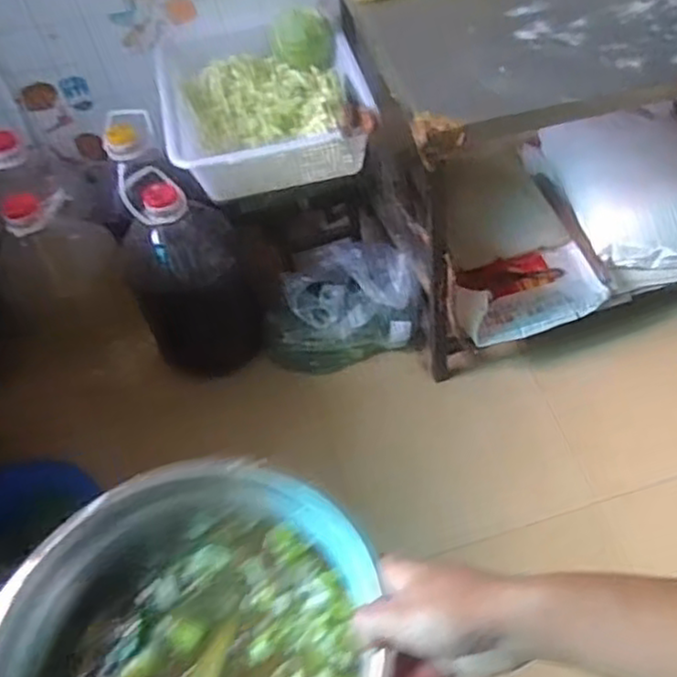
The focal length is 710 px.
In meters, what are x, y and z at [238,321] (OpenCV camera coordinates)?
(-0.237, -0.043, 1.821)

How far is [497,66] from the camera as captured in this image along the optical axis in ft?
4.405

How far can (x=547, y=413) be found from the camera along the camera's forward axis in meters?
1.804

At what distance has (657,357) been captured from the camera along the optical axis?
1929 millimetres

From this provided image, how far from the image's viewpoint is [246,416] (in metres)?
1.886

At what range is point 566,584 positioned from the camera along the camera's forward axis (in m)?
0.369

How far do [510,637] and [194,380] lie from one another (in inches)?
61.27

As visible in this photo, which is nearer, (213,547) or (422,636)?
(422,636)

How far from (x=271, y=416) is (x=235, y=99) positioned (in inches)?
30.95

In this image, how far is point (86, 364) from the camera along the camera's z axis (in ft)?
6.020

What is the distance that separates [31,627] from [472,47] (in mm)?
1262

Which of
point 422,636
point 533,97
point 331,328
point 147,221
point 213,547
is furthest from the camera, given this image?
point 331,328

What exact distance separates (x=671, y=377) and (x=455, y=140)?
3.567 ft

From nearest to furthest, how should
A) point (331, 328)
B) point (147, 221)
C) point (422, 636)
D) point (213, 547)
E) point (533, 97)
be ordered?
point (422, 636), point (213, 547), point (533, 97), point (147, 221), point (331, 328)

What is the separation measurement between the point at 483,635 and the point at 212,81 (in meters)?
1.597

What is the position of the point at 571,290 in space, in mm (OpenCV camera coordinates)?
(599, -124, 1754)

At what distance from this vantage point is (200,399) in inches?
73.40

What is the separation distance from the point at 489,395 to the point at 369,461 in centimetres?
36.6

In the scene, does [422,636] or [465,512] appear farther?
[465,512]

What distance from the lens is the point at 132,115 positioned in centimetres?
179.3

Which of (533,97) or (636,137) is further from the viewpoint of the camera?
(636,137)

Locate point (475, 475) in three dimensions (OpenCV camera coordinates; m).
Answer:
(0.371, 0.366, 1.865)

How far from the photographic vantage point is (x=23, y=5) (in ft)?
5.658
